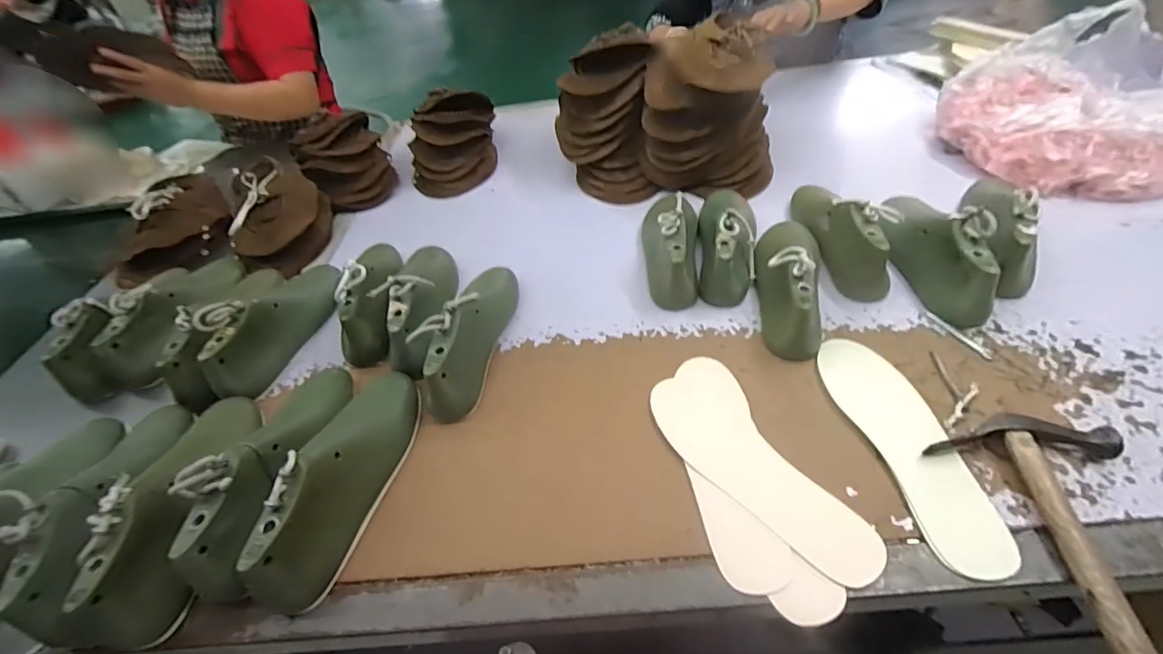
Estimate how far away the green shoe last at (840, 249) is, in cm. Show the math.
Edges: (806, 185), (880, 300)
Actual size ≈ 19.3 cm
Size in the image = √((880 - 806)² + (300 - 185)²) = 137 px
Focal length ≈ 490 px
Distance from the camera = focal length × actual size / size in the image = 490 × 19.3 / 137 = 69.0 cm
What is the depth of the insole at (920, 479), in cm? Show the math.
Edges: (838, 338), (997, 581)
Actual size ≈ 29.0 cm
Size in the image = √((997 - 838)² + (581 - 338)²) = 290 px
Distance from the camera = focal length × actual size / size in the image = 490 × 29.0 / 290 = 49.0 cm
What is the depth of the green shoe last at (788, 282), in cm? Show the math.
Edges: (788, 220), (791, 361)
Actual size ≈ 18.1 cm
Size in the image = √((791 - 788)² + (361 - 220)²) = 141 px
Distance from the camera = focal length × actual size / size in the image = 490 × 18.1 / 141 = 62.9 cm
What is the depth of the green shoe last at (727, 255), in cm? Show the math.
Edges: (727, 189), (727, 307)
Actual size ≈ 17.0 cm
Size in the image = 307 - 189 = 118 px
Distance from the camera = focal length × actual size / size in the image = 490 × 17.0 / 118 = 70.6 cm
